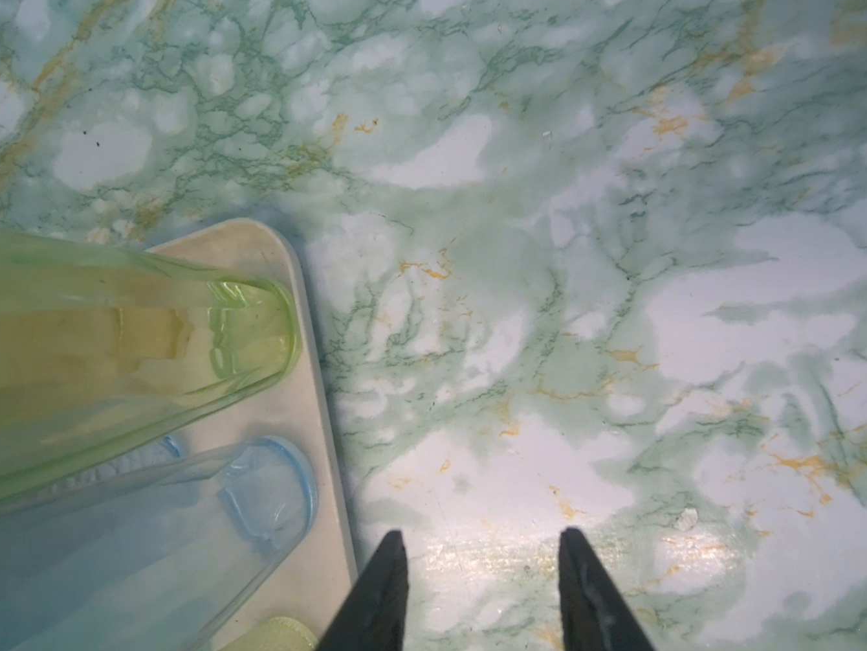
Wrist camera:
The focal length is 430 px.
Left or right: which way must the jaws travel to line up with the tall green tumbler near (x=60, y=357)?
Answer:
left
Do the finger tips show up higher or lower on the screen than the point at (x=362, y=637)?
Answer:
higher
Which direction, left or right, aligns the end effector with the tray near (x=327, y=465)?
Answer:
left
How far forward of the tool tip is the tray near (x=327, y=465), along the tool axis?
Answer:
10.5 centimetres
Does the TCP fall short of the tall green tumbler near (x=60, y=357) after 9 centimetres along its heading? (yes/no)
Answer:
no
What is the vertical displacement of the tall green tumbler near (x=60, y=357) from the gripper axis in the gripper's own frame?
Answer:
up by 2.2 centimetres
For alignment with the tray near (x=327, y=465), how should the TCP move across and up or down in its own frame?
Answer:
left by 7.5 centimetres; down by 8.2 centimetres
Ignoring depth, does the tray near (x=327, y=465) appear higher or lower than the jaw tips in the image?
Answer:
higher
